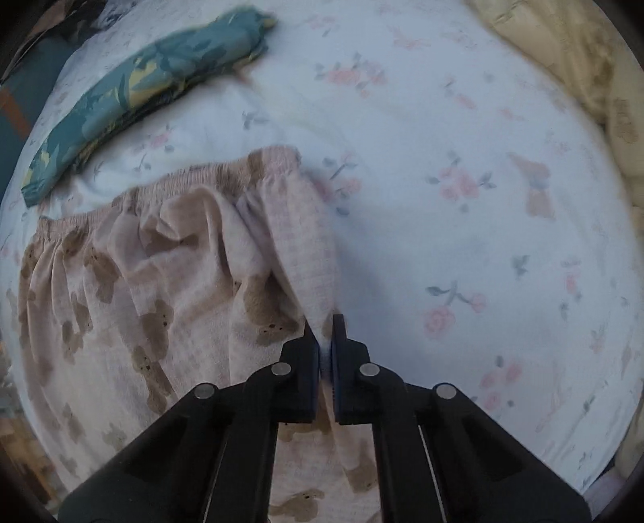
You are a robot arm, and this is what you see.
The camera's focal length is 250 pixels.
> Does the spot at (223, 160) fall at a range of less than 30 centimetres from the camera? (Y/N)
Y.
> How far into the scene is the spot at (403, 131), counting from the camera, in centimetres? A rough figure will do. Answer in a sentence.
The camera is separated from the spot at (403, 131) by 15 centimetres.
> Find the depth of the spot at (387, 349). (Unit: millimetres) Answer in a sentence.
Seen from the camera, the spot at (387, 349) lies at a depth of 132 millimetres.
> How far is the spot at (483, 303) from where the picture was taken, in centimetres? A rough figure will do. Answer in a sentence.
The spot at (483, 303) sits 13 centimetres from the camera.
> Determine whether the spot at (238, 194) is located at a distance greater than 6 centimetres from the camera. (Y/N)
Y.
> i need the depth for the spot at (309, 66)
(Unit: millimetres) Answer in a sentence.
The spot at (309, 66) is at a depth of 164 millimetres.
